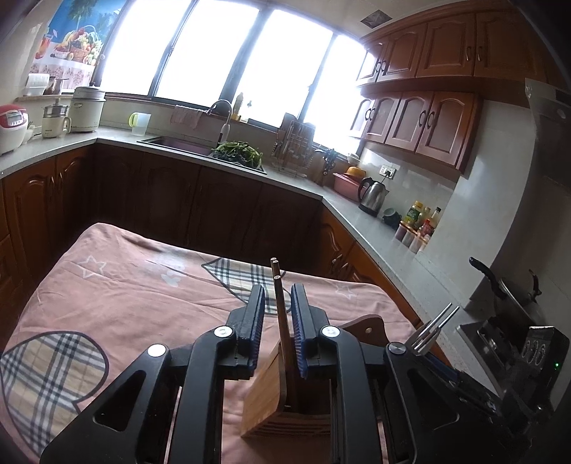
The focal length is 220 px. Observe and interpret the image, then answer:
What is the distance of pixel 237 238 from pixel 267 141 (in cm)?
78.8

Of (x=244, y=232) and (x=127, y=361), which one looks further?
(x=244, y=232)

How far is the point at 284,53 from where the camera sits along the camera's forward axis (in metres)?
1.43

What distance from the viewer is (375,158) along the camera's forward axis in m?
1.70

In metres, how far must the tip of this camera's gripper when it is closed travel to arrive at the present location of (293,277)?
0.39

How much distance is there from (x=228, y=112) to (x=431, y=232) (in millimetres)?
1538

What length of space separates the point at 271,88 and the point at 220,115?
0.53 meters

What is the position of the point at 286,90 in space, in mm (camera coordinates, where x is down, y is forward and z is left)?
(-1224, 1595, -98)

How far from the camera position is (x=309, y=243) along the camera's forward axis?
4.213 feet

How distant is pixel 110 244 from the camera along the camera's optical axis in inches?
14.05

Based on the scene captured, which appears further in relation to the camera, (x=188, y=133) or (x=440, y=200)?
(x=188, y=133)

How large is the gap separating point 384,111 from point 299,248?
1.13 meters

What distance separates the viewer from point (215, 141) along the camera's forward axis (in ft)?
4.93

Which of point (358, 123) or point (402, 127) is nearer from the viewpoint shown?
point (402, 127)

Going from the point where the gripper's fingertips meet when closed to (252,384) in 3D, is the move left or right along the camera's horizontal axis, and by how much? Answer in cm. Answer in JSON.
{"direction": "left", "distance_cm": 2.6}

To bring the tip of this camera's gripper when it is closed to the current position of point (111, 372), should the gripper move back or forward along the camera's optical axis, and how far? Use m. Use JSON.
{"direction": "forward", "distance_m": 0.039}

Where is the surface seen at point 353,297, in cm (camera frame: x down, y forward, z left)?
(16.0, 52.0, -20.0)

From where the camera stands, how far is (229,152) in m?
1.30

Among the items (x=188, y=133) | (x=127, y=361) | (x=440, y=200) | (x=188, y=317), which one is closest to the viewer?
(x=127, y=361)

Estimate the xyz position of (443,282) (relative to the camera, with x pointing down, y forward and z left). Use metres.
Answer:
(0.197, 0.692, -0.692)

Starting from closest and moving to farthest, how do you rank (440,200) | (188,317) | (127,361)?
(127,361) → (188,317) → (440,200)

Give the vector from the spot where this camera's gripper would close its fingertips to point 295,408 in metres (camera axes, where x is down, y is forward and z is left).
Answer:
(0.105, 0.005, -0.017)

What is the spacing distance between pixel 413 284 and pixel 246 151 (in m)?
1.19

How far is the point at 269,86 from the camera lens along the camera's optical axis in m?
1.56

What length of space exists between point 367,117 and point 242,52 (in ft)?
3.80

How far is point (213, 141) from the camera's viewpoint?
58.99 inches

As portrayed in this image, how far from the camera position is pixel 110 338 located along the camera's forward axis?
0.21 metres
